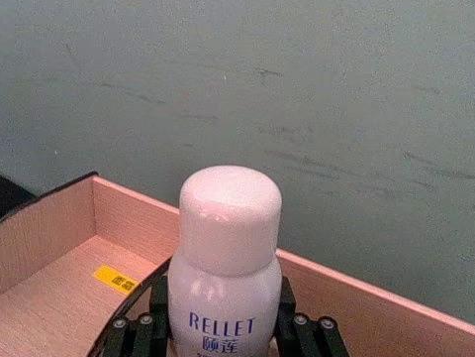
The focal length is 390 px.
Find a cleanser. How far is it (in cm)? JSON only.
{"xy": [225, 266], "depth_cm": 12.0}
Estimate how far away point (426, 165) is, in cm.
24.1
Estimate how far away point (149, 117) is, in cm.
36.6
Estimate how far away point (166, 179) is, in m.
0.383
